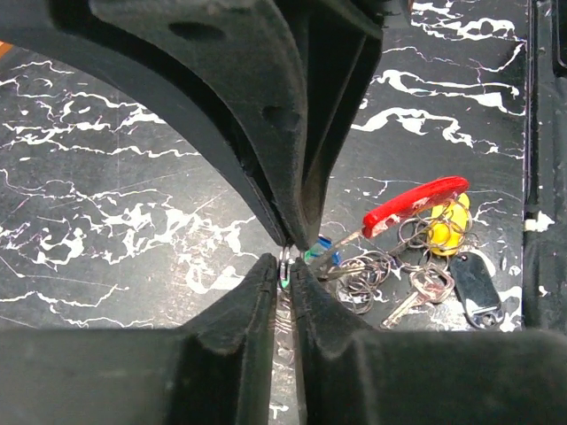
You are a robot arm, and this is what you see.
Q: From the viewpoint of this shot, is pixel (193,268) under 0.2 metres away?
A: No.
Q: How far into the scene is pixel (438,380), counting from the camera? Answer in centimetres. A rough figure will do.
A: 3 centimetres.
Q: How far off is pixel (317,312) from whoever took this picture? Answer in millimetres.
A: 87 millimetres.
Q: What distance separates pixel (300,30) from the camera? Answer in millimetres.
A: 75 millimetres.
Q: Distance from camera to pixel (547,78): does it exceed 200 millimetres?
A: Yes.
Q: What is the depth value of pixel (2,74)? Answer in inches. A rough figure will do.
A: 16 inches.
